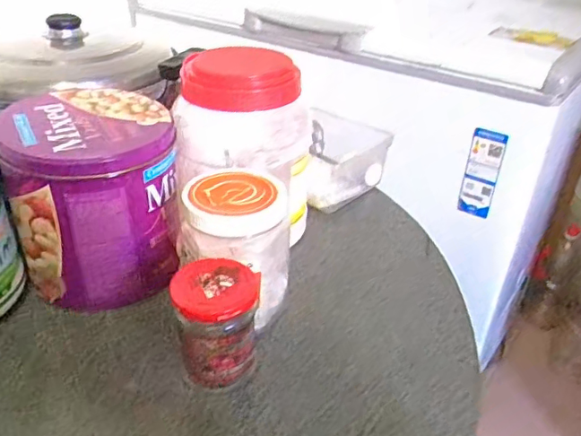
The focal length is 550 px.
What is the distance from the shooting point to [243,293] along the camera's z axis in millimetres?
407

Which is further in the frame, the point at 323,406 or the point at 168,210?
the point at 168,210

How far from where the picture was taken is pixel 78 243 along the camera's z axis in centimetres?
46.6

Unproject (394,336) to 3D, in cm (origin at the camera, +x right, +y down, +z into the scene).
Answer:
(9.4, 10.8, 49.8)

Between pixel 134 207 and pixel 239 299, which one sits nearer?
pixel 239 299

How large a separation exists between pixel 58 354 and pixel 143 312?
0.256ft

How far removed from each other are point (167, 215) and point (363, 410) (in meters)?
0.240

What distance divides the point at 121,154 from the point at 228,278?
5.52 inches

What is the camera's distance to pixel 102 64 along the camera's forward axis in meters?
0.635

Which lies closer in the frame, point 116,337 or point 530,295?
point 116,337

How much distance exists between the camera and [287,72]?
1.723 feet

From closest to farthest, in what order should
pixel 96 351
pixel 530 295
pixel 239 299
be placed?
pixel 239 299 → pixel 96 351 → pixel 530 295

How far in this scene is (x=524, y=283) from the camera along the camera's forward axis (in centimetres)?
156.7

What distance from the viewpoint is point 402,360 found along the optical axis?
481mm

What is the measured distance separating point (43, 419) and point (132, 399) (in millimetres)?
65

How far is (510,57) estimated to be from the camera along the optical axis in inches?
38.83

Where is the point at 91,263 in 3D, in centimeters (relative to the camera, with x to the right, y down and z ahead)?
(-17.3, 3.9, 47.7)

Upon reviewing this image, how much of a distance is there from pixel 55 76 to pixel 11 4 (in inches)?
37.18

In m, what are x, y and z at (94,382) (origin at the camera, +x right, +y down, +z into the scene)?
(-0.158, 0.133, 0.443)

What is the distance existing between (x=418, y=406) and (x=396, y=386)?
2.5cm

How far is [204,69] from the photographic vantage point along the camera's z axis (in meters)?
0.520

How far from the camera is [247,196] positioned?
45.1cm

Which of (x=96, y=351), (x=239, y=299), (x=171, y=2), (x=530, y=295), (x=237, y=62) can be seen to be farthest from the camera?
(x=530, y=295)
